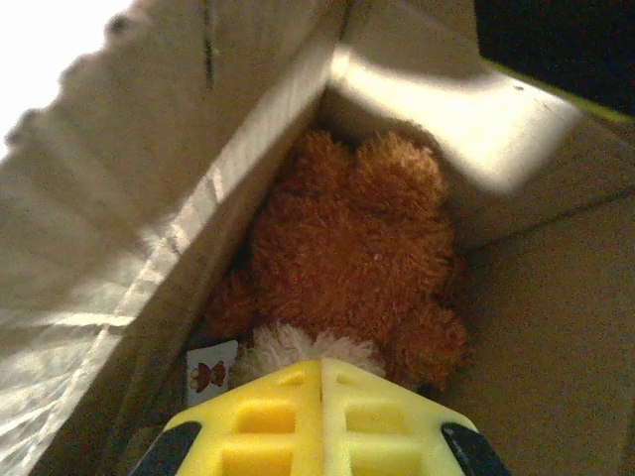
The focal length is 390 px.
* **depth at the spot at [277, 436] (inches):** 2.4
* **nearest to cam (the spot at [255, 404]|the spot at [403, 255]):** spot at [255, 404]
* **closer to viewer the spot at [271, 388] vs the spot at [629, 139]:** spot at [271, 388]
